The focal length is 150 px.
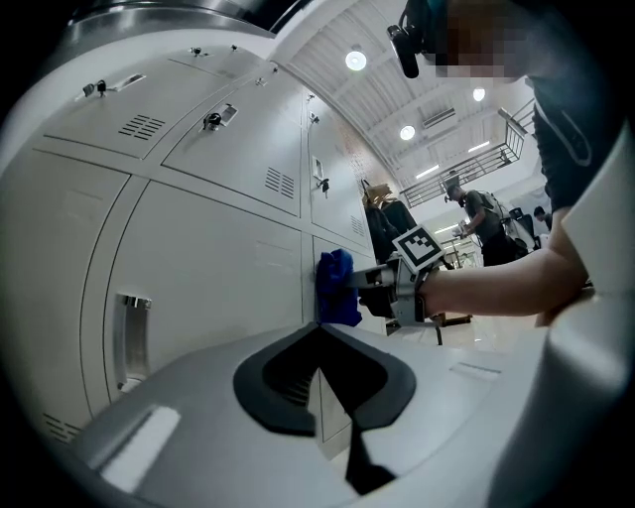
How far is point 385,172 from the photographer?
426.9 cm

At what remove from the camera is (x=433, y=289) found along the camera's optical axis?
0.621ft

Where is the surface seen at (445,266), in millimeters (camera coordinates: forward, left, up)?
(207, -217, -23)

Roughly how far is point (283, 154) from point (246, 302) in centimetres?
35.0

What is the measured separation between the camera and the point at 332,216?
394mm

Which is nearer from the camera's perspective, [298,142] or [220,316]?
[220,316]

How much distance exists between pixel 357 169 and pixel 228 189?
320.8 centimetres

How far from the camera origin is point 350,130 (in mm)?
3605

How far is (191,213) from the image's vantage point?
0.528 ft

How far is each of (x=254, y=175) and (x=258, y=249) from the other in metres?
0.150

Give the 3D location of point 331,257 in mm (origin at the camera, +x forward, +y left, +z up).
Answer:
(276, -26, -9)

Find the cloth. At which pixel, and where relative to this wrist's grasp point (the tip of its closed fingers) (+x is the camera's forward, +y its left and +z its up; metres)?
(336, 288), offset (0.153, -0.027, -0.010)

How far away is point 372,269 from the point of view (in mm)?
246

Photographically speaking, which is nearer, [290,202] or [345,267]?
[345,267]

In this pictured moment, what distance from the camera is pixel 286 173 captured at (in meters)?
0.319

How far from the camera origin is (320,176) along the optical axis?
0.427m

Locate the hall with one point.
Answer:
(480,213)

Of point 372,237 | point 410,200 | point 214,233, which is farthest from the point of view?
point 410,200
